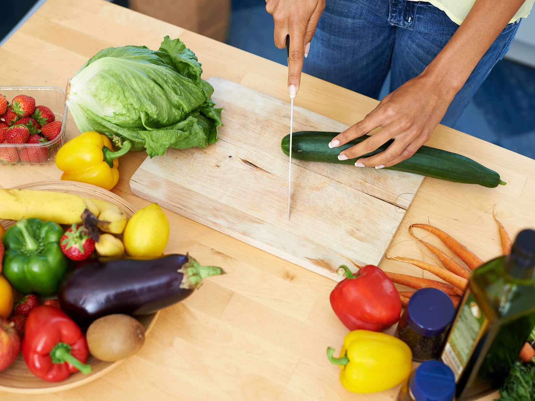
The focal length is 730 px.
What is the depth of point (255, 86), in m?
1.205
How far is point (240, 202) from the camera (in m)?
1.044
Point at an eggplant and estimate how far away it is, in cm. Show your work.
Pixel: (130, 285)
Endpoints: (59, 298), (223, 270)
Size in the image = sqrt((223 - 59)**2 + (298 - 270)**2) = 166 px
Physical size ~ 19.4 cm
Distance from the camera = focal length * physical size / size in the image = 730 * 19.4 / 166 = 85.3 cm
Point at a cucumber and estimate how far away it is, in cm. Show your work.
Pixel: (412, 164)
Endpoints: (282, 141), (505, 184)
Size in the image = sqrt((505 - 282)**2 + (184 - 141)**2) = 227 px
Physical size ~ 33.1 cm
Distance from the camera = focal length * physical size / size in the image = 730 * 33.1 / 227 = 106.4 cm
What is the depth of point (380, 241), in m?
1.015
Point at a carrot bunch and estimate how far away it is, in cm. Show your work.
Pixel: (450, 265)
Endpoints: (397, 283), (510, 238)
Size in the image = sqrt((510 - 397)**2 + (283 - 238)**2) = 122 px
Physical size ~ 16.3 cm
Distance from the camera = focal length * physical size / size in the image = 730 * 16.3 / 122 = 97.5 cm
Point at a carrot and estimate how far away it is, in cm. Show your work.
Pixel: (436, 272)
Endpoints: (387, 257), (466, 285)
Size in the image = sqrt((466 - 387)**2 + (285 - 257)**2) = 84 px
Physical size ~ 11.0 cm
Distance from the camera = focal length * physical size / size in the image = 730 * 11.0 / 84 = 95.6 cm
